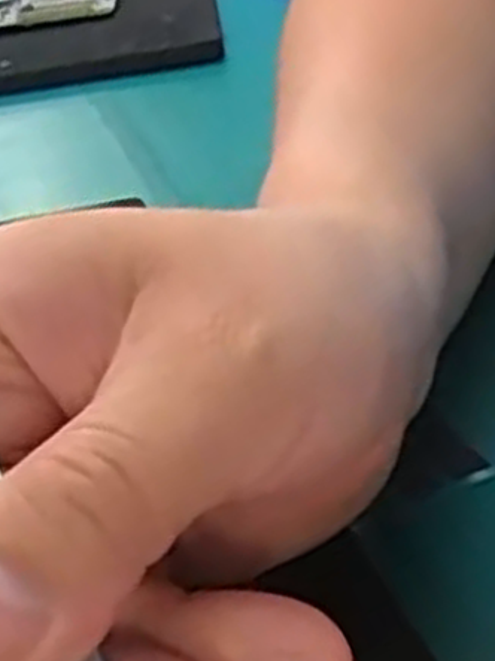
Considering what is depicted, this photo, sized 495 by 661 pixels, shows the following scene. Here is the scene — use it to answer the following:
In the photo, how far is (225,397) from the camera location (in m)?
0.154

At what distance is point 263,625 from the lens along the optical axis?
16.3 centimetres

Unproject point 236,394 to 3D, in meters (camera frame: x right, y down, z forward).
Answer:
(-0.002, 0.009, 0.154)

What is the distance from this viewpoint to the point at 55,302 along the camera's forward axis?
16.5 centimetres

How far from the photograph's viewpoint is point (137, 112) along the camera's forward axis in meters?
0.486

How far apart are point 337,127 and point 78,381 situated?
0.114 metres

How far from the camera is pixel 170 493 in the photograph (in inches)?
5.81

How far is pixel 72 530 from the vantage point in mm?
139

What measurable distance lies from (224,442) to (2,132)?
36.5cm

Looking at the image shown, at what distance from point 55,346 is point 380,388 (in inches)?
2.09

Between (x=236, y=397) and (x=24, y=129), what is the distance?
14.06 inches

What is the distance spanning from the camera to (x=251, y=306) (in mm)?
164

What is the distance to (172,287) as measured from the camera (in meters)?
0.166

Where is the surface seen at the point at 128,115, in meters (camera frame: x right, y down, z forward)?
(-0.052, -0.094, 0.479)

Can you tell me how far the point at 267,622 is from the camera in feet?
0.535

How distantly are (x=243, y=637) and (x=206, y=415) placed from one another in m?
0.034

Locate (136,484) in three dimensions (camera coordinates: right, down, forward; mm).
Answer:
(-14, 20, 144)
